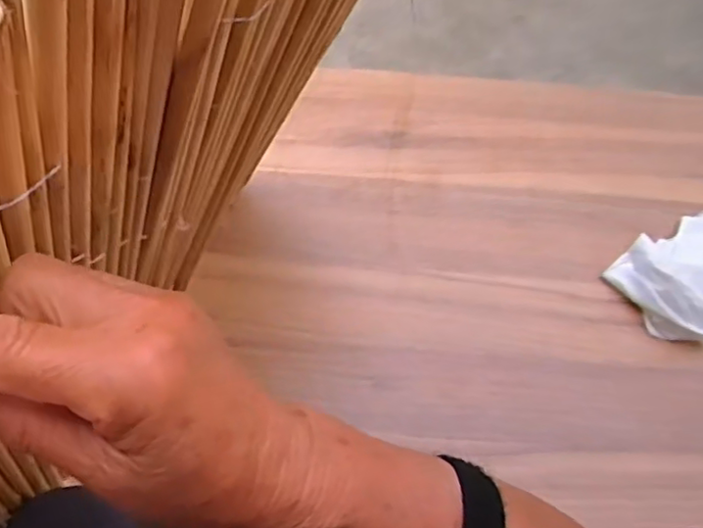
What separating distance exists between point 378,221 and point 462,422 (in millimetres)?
217

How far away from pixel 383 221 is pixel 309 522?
46.8 cm

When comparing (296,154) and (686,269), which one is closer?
(686,269)

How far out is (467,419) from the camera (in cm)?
57.5

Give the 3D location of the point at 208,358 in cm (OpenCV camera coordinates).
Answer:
(-4.5, 3.0, 20.1)

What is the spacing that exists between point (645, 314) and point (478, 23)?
1.993 ft

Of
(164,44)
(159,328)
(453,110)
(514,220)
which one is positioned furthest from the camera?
(453,110)

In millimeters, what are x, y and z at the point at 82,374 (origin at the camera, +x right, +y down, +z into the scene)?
(-74, 31, 174)

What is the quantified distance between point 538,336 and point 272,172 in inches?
12.01

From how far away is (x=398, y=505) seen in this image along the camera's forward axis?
239mm

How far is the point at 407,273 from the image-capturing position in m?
0.651

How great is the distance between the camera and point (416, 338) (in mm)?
600

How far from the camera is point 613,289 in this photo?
0.625 metres

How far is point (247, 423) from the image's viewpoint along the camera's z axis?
20.7 cm

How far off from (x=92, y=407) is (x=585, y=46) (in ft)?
3.928

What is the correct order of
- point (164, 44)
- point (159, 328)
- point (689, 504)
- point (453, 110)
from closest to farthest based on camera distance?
point (159, 328), point (164, 44), point (689, 504), point (453, 110)

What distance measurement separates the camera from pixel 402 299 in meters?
0.617

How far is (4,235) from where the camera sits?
0.699 ft

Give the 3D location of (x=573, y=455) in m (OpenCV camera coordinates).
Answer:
(0.190, 0.165, 0.567)

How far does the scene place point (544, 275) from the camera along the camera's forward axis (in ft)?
2.108

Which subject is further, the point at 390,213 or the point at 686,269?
the point at 390,213

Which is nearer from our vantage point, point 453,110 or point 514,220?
point 514,220

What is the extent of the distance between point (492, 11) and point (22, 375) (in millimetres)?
1082
